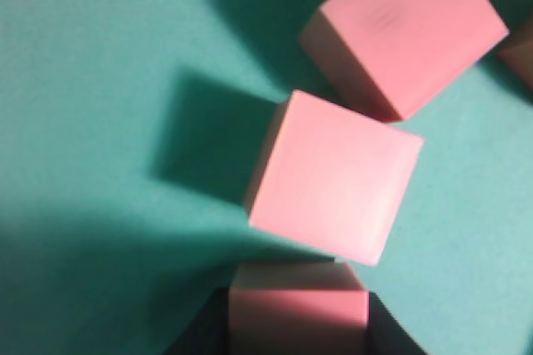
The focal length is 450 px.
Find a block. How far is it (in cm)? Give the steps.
Location: (332, 175)
Endpoints: (306, 244), (354, 113)
Apparent span = √((354 - 306)² + (244 - 113)²) = 140 px
True span ≈ 2.9 cm
Depth = focal length · true span / apparent span = 450 · 2.9 / 140 = 9.3 cm
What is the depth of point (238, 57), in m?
0.118
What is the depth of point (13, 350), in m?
0.115
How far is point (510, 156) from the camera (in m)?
0.134
